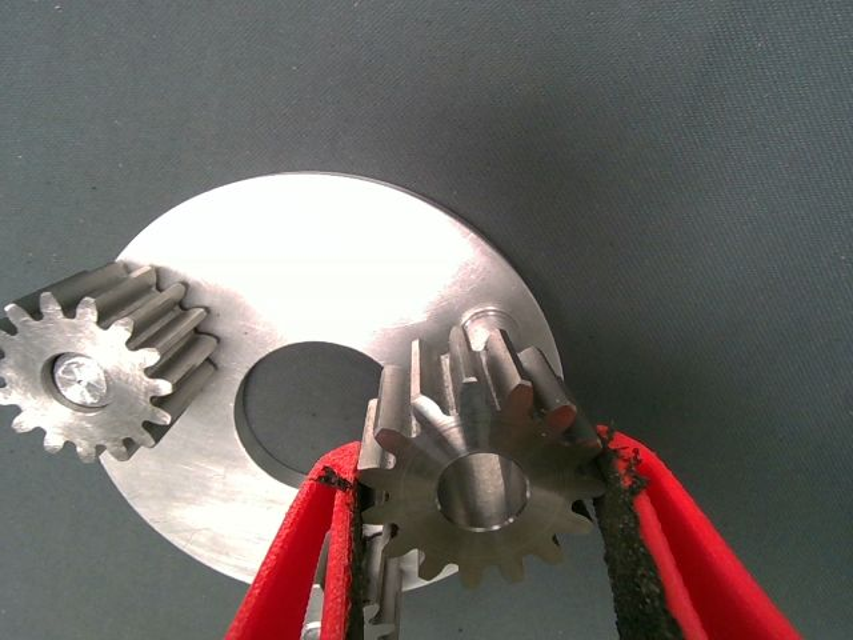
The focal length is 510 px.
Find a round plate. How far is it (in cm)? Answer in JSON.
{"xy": [344, 260], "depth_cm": 12.7}
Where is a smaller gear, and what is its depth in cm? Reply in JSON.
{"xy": [104, 360], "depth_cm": 10.7}
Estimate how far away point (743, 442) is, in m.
0.156
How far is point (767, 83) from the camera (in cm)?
12.0
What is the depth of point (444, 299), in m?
0.131
